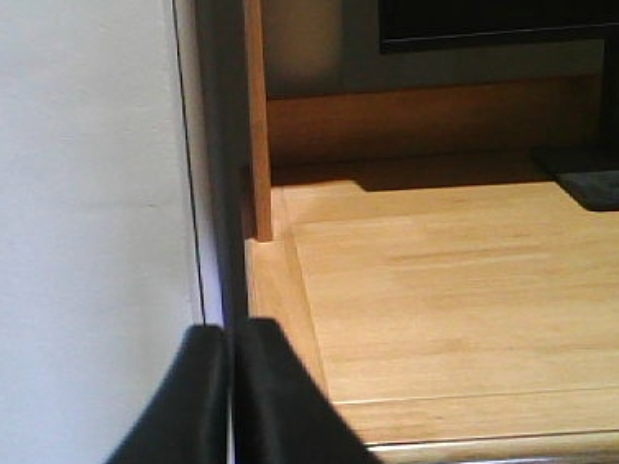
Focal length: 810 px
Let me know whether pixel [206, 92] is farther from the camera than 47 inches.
no
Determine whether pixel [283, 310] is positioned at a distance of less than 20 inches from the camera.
no
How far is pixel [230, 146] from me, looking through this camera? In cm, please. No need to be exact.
Depth: 88 centimetres.
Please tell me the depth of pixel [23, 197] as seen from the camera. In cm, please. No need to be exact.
Approximately 72 centimetres.
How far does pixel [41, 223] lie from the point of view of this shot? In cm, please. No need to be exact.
It's about 73 centimetres away.
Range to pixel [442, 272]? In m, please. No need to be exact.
0.68 metres, roughly.
